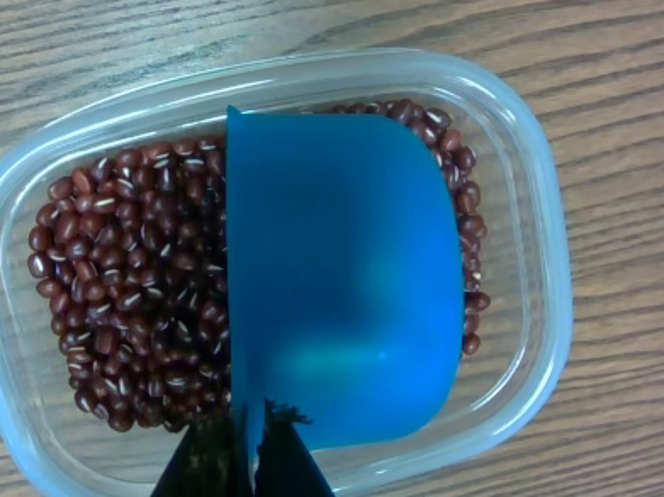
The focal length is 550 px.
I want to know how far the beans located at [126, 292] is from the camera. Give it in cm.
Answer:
15.3
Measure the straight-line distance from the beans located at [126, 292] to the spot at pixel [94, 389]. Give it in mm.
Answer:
34
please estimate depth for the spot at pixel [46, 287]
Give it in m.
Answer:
0.152
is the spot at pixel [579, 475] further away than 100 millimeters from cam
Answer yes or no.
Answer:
yes
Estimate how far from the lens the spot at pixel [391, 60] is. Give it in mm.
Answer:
145
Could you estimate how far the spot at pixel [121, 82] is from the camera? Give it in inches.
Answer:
7.6
